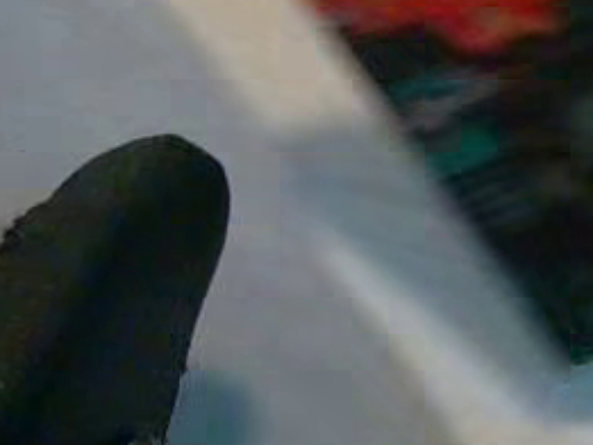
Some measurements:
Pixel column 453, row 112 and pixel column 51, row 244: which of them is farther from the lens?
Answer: pixel column 453, row 112
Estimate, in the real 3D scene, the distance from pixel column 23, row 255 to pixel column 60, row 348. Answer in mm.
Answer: 10
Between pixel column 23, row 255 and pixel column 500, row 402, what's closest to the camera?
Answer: pixel column 23, row 255
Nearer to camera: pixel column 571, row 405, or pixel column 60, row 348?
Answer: pixel column 60, row 348
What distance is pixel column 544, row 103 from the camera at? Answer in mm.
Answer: 268
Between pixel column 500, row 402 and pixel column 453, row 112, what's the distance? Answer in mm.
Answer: 94
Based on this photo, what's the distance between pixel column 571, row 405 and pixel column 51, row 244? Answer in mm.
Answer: 247
